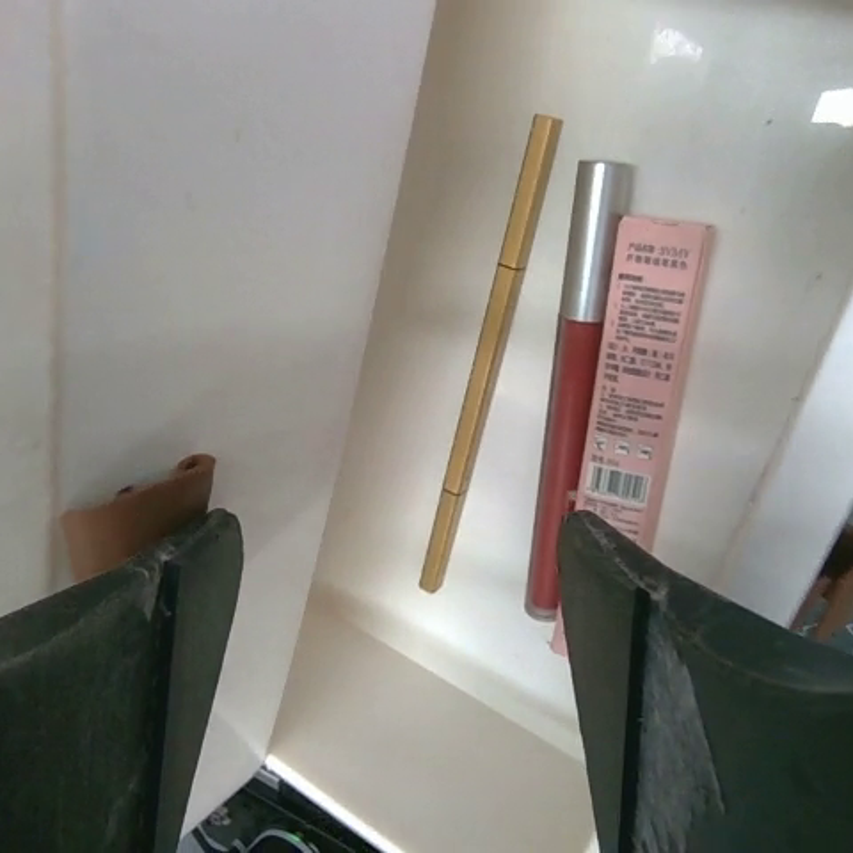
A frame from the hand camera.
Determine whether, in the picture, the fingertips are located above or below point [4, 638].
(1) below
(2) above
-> (2) above
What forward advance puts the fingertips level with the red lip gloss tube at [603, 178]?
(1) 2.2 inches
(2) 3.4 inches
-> (2) 3.4 inches
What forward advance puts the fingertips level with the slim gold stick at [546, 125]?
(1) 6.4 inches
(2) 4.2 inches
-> (2) 4.2 inches
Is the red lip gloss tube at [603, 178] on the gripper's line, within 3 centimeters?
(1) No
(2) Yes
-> (1) No
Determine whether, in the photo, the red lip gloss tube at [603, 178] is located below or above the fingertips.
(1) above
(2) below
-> (1) above
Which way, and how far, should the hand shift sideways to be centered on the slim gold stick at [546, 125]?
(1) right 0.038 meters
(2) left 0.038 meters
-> (1) right 0.038 meters
